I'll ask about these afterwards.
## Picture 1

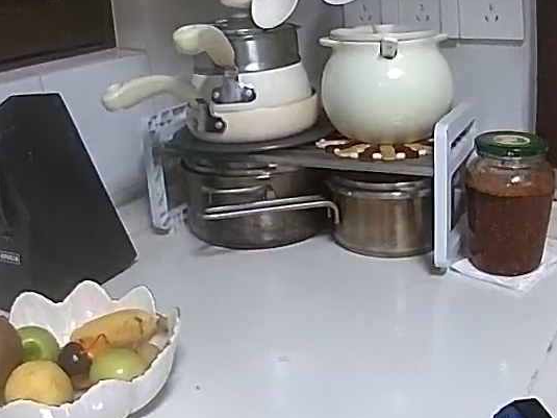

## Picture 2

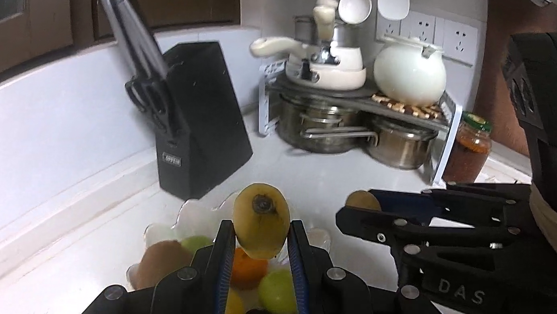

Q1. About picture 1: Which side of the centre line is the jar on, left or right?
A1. Right

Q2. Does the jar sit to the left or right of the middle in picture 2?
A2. Right

